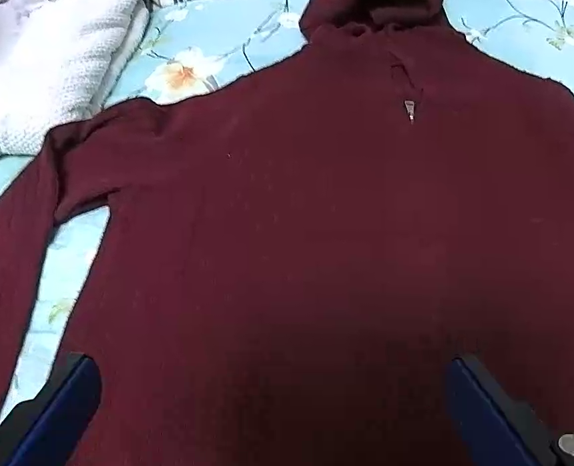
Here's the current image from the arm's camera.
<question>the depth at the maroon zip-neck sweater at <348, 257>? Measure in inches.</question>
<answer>About 10.0 in</answer>
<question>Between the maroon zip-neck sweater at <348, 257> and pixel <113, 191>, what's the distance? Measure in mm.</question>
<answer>About 195 mm</answer>
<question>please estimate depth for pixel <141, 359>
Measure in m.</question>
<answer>About 0.221 m</answer>
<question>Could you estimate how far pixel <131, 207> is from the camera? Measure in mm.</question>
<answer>About 302 mm</answer>
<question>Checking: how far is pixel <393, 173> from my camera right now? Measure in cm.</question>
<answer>About 29.8 cm</answer>
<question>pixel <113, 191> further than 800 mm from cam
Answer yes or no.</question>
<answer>No</answer>
